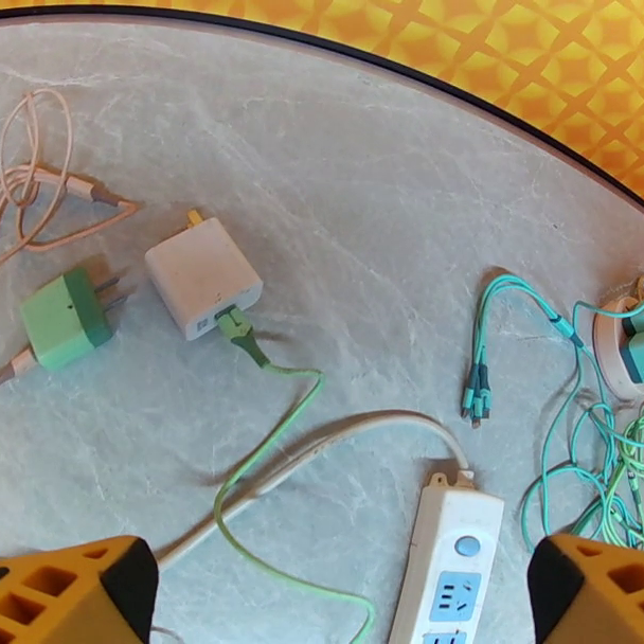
### Which direction should a lid resting on the white power strip located at (x=452, y=535) be shifted in the image to cover the white charger block located at (x=199, y=278) instead, right or left?
left

### Which way, right or left, would I slide the gripper in a photo edit to move it away from the white charger block located at (x=199, y=278)?
right

